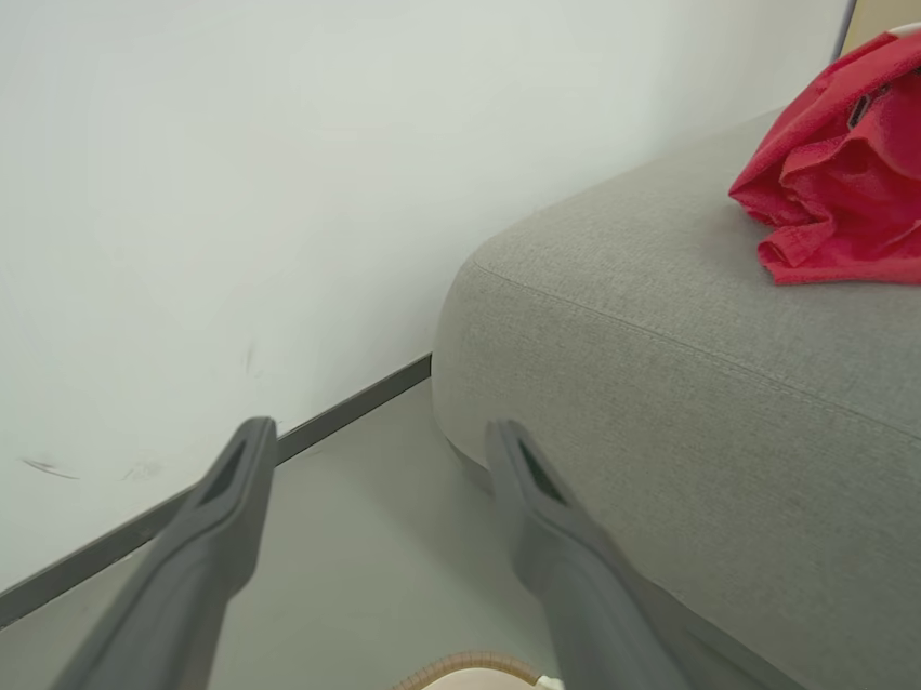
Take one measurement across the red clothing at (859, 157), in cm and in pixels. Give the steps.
Physical span ≈ 15.6 cm
Edges: (856, 50), (863, 279)
Span in the image = √((863 - 856)² + (279 - 50)²) = 229 px
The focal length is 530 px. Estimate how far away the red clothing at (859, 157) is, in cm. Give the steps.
Depth = focal length · physical span / span in the image = 530 · 15.6 / 229 = 36.1 cm
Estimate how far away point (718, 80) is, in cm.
112.0
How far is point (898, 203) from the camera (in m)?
0.334
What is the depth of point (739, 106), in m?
1.232
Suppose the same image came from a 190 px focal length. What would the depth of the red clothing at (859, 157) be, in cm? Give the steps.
Depth = focal length · physical span / span in the image = 190 · 15.6 / 229 = 12.9 cm
